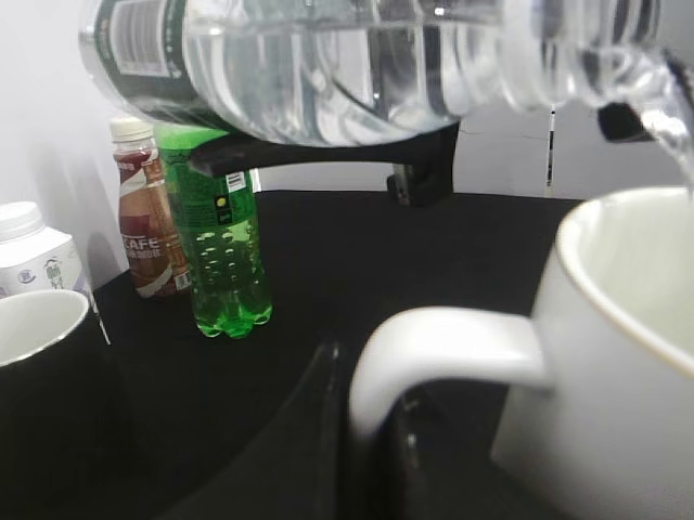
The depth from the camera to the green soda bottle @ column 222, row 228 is 38.0 centimetres.
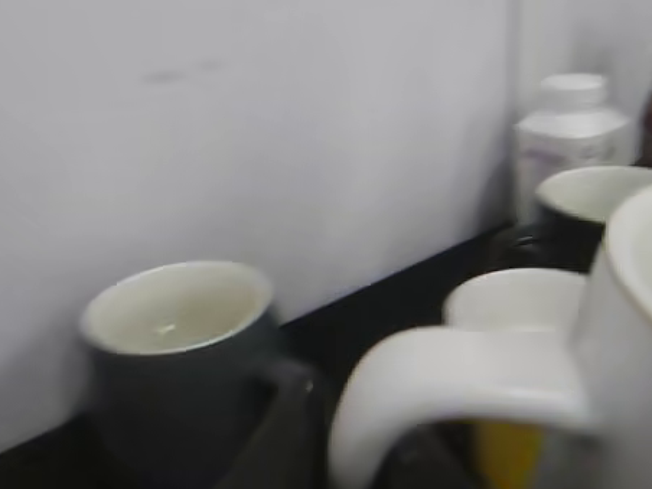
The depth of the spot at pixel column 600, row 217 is 40.8 centimetres.
